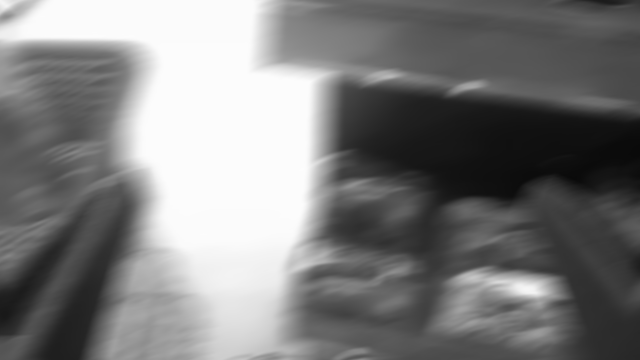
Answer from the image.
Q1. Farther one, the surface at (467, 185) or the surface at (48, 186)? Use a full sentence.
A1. Ranking the surface at (467, 185) and the surface at (48, 186) by depth, the farther comes out as the surface at (467, 185).

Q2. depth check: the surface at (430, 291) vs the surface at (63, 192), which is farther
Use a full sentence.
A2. Comparing how far the surface at (430, 291) and the surface at (63, 192) are from the camera, the farther is the surface at (430, 291).

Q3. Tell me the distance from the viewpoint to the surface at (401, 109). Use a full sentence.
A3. The camera sees the surface at (401, 109) at a depth of 67.2 centimetres.

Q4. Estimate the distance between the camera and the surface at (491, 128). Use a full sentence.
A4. Measured from the camera, the surface at (491, 128) is 65.1 centimetres away.

